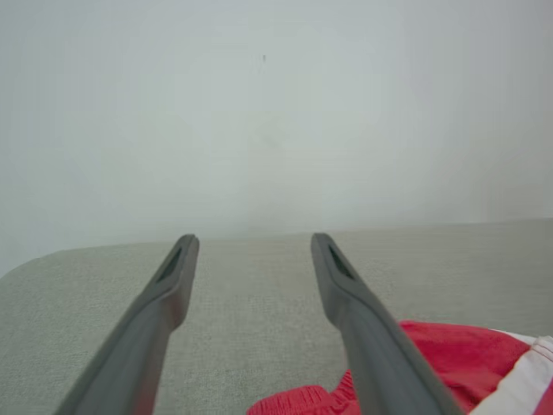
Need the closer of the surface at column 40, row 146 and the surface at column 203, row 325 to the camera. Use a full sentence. Checking the surface at column 40, row 146 against the surface at column 203, row 325, the one with less depth is the surface at column 203, row 325.
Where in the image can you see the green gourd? I can't spot any green gourd.
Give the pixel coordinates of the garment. column 468, row 369
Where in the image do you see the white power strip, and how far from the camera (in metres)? No white power strip in view, so I can't say.
